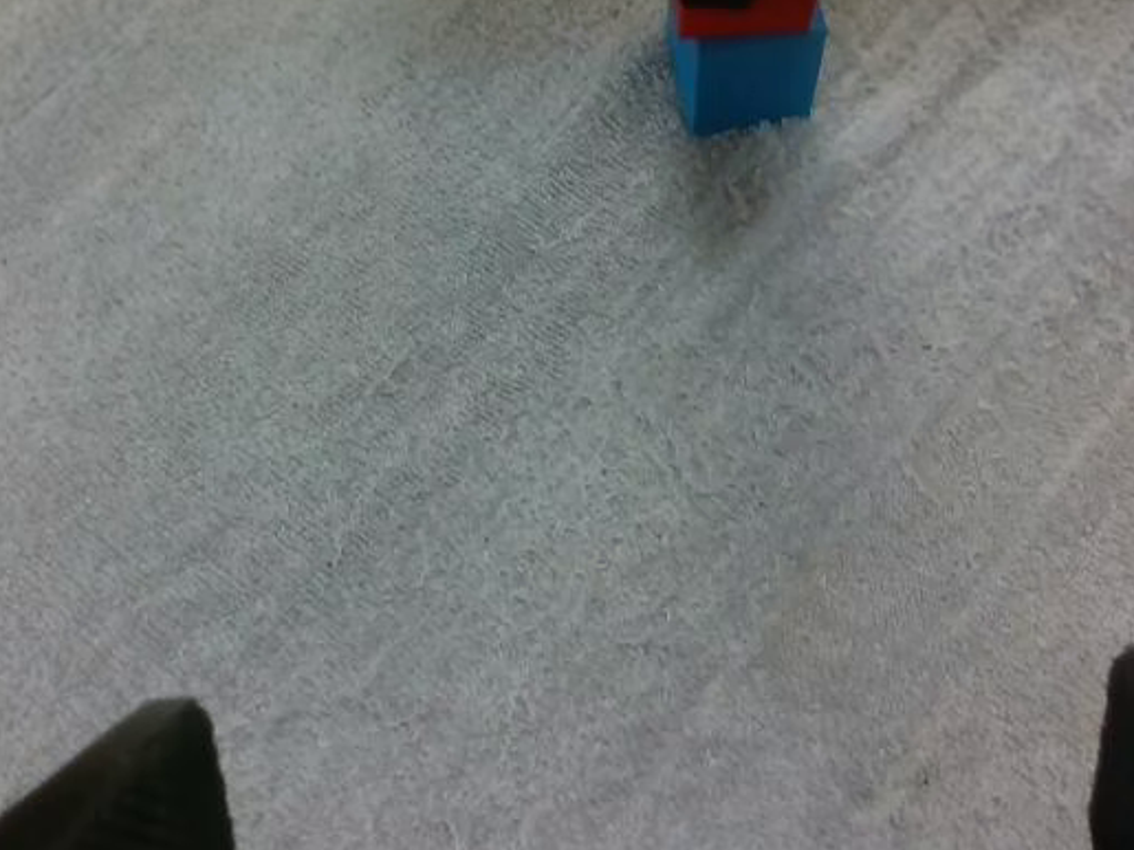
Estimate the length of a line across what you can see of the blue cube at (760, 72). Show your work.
Actual span: about 4.3 cm
Edge pixels: (675, 68), (818, 75)
Span in pixels = sqrt((818 - 675)^2 + (75 - 68)^2) = 143 px
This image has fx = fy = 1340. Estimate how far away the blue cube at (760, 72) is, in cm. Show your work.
Distance = focal length * actual span / span in pixels = 1340 * 4.3 / 143 = 40.3 cm
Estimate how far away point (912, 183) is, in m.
0.402
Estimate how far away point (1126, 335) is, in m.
0.371
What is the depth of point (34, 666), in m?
0.365
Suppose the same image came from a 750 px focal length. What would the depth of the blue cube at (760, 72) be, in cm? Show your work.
Distance = focal length * actual span / span in pixels = 750 * 4.3 / 143 = 22.6 cm
